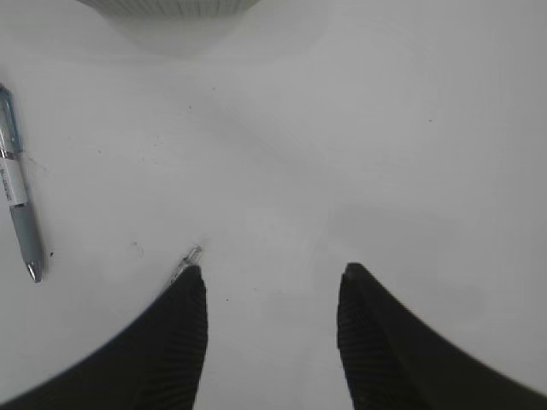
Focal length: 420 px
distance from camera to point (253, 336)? 32.6 centimetres
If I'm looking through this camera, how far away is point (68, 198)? 29.8 centimetres
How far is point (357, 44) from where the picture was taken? 31.4 centimetres
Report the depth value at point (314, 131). 31.6 centimetres
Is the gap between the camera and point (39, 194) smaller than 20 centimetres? nope
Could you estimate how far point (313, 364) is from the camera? 33.5 centimetres
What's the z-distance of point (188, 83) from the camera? 30.0 centimetres
